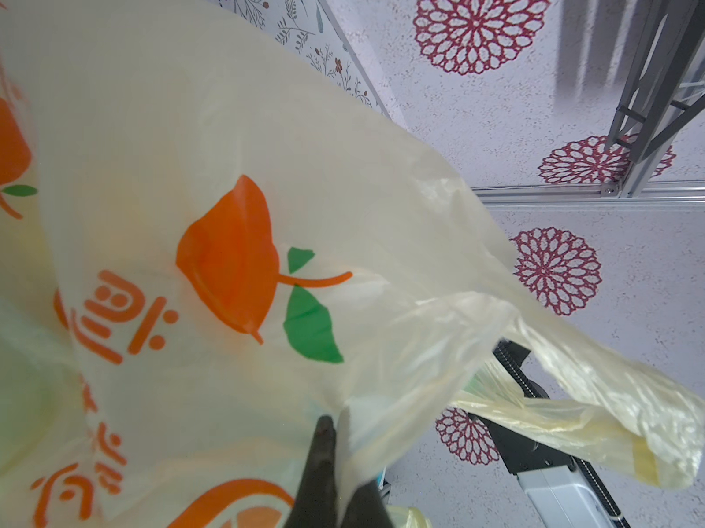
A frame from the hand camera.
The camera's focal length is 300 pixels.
nearer item, the spot at 263,20 vs the spot at 698,320: The spot at 263,20.
sensor-to-spot at 365,485 distance: 6.8 cm.
measured depth of the spot at 321,499: 6.4 cm.
the spot at 417,108 depth value: 59.1 cm.
the spot at 348,438 depth: 8.7 cm.
the spot at 690,345 depth: 56.4 cm.
direct distance the spot at 263,20–the spot at 417,108: 36.6 cm.
